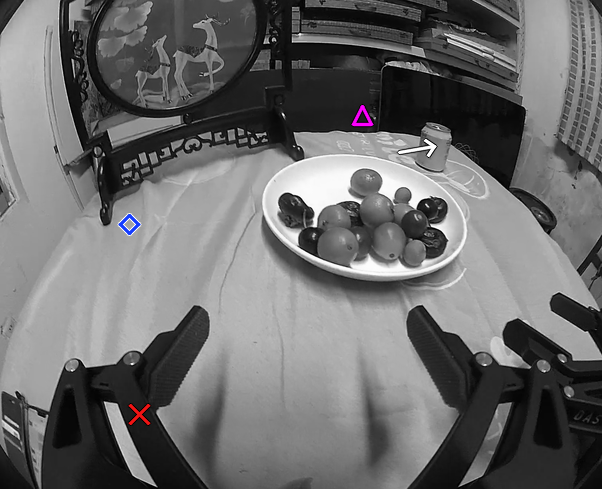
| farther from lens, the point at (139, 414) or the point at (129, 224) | the point at (129, 224) |
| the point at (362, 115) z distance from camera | 39.9 inches |
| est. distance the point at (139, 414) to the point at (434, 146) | 20.4 inches |
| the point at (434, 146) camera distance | 15.5 inches |
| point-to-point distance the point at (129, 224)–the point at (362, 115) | 41.8 inches |
